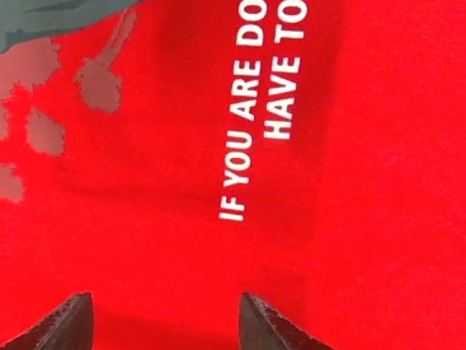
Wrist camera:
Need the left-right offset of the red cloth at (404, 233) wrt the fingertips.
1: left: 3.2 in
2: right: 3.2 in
2
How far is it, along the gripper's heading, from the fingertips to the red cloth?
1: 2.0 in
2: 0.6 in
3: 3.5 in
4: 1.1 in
4
